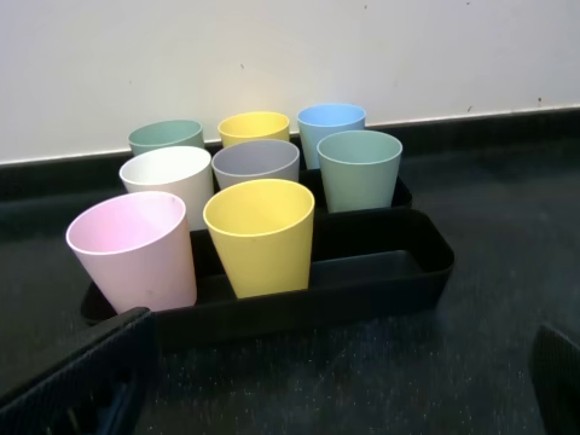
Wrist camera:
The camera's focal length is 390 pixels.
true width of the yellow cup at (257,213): 62 mm
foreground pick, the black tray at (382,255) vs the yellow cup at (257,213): the yellow cup
